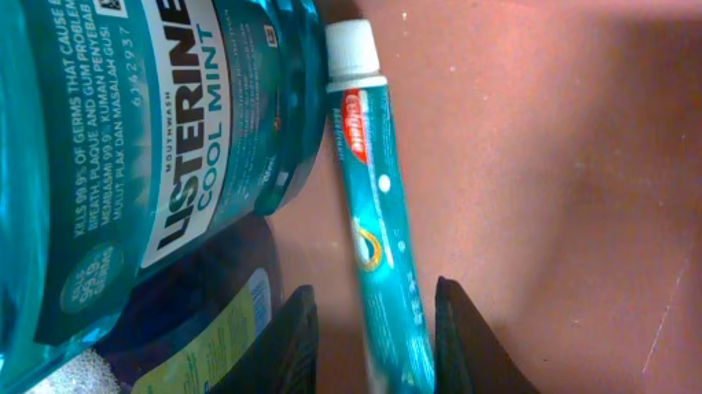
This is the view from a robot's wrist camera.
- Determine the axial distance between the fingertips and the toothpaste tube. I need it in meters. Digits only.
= 0.058
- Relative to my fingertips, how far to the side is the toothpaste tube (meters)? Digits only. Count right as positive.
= 0.005
